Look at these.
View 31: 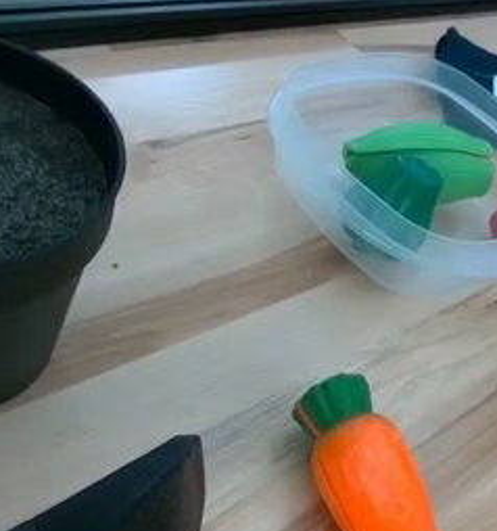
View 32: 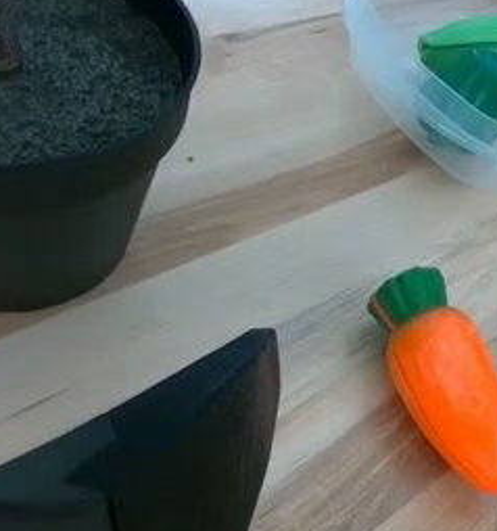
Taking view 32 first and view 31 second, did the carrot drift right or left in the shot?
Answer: Left
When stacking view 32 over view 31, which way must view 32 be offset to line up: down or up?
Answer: Down
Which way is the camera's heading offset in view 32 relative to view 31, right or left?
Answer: Left
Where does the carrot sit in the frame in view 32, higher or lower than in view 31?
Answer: Higher
